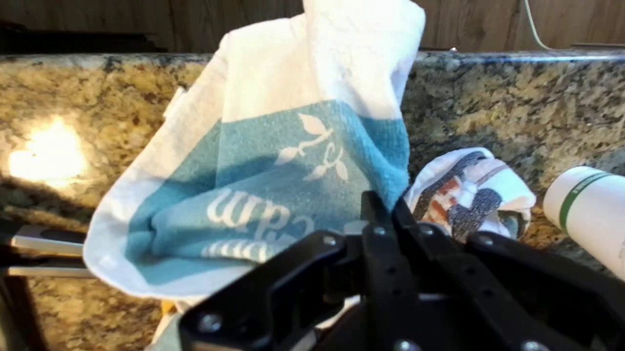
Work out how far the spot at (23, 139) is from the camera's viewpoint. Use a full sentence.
From the viewpoint of this photo, the spot at (23, 139) is 248 millimeters away.
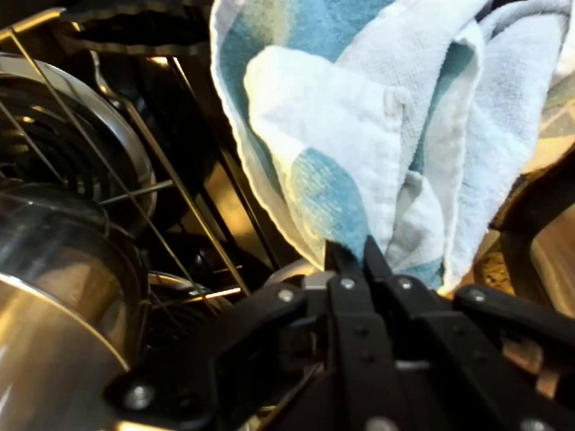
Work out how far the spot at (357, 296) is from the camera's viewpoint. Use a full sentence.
From the viewpoint of this photo, the spot at (357, 296) is 122 millimeters away.
